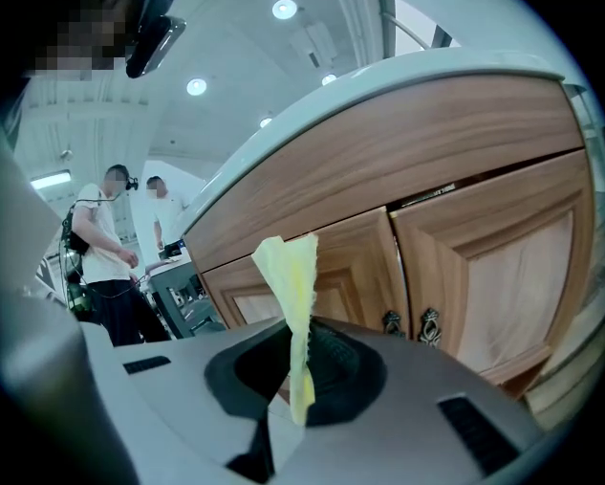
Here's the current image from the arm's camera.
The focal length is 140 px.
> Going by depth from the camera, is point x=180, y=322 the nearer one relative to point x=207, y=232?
No
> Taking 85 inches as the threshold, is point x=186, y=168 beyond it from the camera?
Yes
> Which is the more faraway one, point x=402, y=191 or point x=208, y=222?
Point x=208, y=222
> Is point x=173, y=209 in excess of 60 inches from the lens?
Yes
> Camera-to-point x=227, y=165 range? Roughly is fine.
5 inches
